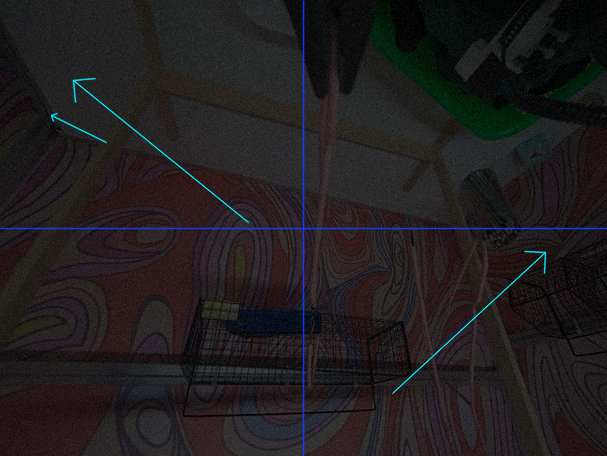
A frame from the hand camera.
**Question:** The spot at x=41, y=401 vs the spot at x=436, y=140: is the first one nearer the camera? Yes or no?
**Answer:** Yes

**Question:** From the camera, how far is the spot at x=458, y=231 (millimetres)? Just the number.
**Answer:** 470

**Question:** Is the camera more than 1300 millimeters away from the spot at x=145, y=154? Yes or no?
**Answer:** No

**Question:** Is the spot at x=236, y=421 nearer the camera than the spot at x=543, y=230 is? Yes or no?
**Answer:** Yes

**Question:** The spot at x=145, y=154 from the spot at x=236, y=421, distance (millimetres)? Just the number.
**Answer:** 608

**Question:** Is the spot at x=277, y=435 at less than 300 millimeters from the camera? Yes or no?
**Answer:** No

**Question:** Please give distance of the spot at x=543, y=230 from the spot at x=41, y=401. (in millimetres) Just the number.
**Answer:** 1106

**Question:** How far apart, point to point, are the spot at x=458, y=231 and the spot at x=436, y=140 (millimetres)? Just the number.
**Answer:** 231

